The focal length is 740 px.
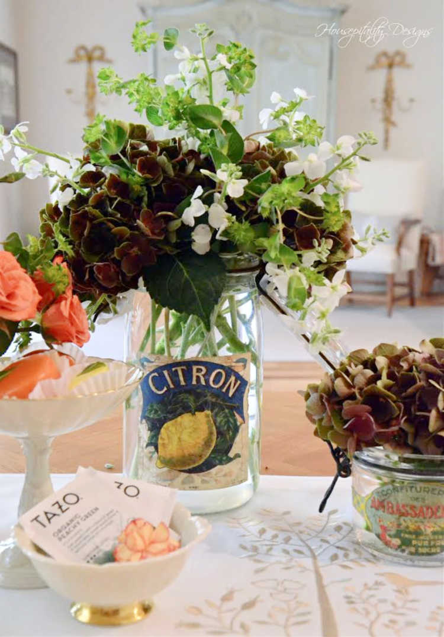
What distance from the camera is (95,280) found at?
0.80 meters

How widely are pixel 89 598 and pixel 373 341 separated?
419 cm

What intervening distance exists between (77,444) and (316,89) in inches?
211

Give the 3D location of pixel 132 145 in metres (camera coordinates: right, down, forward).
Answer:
(-0.10, -0.19, 0.79)

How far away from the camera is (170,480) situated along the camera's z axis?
0.81 m

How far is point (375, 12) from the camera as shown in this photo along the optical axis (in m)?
6.25

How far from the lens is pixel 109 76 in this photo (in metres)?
0.79

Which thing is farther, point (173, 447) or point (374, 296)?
point (374, 296)

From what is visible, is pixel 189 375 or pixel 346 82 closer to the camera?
pixel 189 375

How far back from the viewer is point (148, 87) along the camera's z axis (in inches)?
30.3

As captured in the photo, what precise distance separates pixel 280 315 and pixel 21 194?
20.3 feet

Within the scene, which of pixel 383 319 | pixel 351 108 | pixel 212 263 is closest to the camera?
pixel 212 263

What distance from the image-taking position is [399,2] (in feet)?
20.5

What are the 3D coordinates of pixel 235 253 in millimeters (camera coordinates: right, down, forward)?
(15, -69, 790)

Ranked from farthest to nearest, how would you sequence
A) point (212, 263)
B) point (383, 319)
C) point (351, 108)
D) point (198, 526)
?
point (351, 108) → point (383, 319) → point (212, 263) → point (198, 526)

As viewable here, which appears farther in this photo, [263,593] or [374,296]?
[374,296]

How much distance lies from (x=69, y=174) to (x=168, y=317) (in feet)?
0.64

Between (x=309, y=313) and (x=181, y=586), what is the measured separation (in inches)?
11.5

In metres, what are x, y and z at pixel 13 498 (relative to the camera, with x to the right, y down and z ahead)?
(-0.25, 0.21, 0.88)

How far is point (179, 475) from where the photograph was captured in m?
0.81

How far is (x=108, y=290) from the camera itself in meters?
0.80

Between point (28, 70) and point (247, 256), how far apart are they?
635 centimetres

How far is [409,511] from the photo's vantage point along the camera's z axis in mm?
704
